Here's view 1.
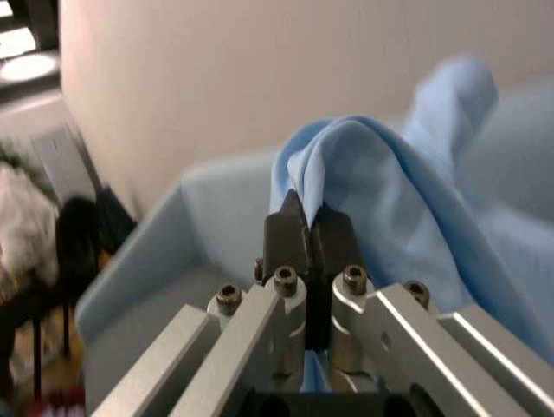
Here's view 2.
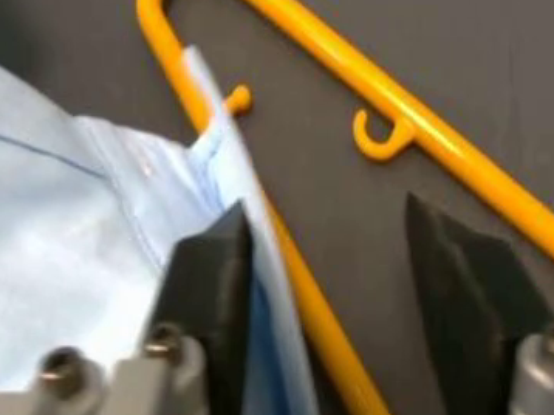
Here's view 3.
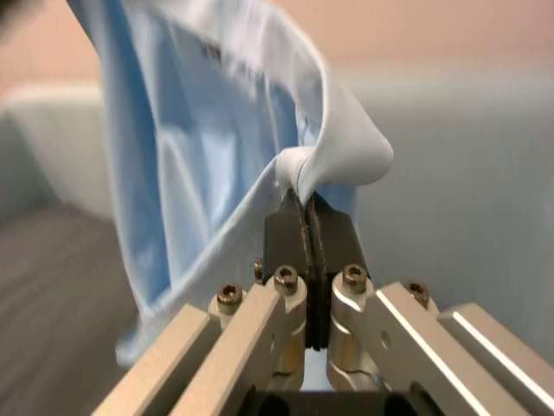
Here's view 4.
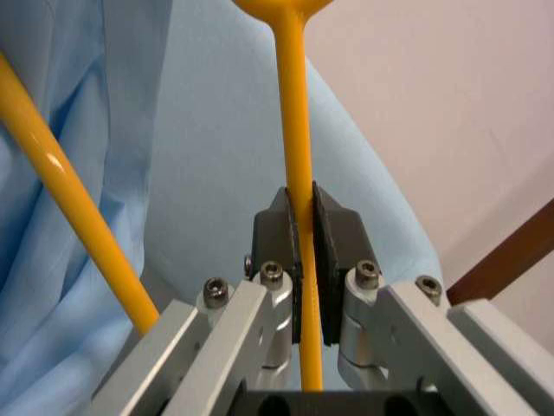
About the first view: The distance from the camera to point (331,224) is 123 millimetres.
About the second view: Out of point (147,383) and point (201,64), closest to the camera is point (147,383).
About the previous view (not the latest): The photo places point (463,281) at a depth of 562 millimetres.
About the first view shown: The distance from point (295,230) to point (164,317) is 1174 millimetres.
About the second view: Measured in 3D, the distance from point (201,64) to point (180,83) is 10 millimetres.
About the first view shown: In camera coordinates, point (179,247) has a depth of 1362 millimetres.
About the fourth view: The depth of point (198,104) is 441 millimetres.
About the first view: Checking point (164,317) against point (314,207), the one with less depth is point (314,207).
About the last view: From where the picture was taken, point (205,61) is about 426 millimetres away.
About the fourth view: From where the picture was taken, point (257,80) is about 426 millimetres away.
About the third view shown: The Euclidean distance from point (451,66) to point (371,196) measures 229 millimetres.
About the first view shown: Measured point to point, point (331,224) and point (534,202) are 420 millimetres apart.
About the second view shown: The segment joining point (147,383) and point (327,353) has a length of 97 millimetres.
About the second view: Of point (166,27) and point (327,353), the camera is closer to point (327,353).
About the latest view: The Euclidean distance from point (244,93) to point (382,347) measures 395 millimetres.
